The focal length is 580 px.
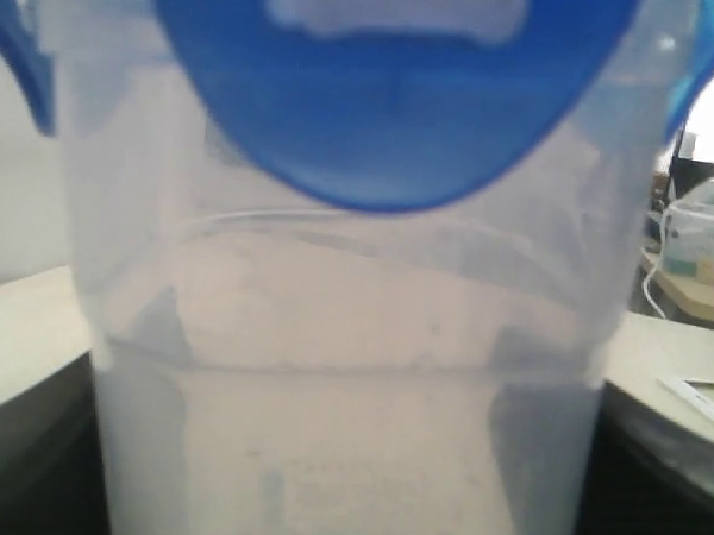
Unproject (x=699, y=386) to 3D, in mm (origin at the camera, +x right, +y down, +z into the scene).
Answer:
(273, 95, 485)

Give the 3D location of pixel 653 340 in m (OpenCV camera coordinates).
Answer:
(0.287, 0.070, 0.583)

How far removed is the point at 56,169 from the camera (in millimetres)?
541

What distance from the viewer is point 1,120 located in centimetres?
47.1

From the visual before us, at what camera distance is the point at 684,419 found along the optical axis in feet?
1.412

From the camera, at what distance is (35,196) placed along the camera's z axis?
524mm

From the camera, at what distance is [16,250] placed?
51.8 centimetres

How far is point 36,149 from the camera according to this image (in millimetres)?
512

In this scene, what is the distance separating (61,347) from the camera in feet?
1.361

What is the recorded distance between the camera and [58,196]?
551 mm

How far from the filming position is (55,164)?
21.20 inches

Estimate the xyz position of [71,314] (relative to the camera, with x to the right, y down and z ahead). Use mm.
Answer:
(-228, 37, 470)
